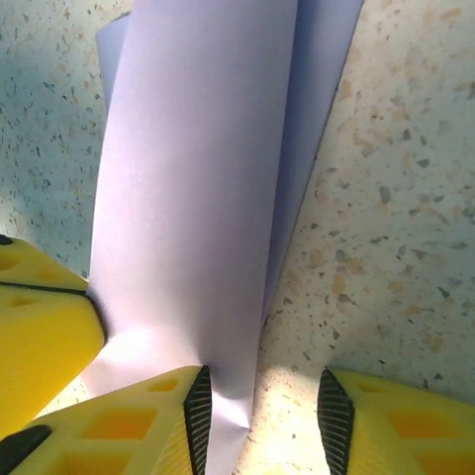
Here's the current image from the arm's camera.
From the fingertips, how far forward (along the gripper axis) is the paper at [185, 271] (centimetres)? roughly 1.2 cm
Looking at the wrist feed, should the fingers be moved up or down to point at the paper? up
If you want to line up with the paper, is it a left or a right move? left
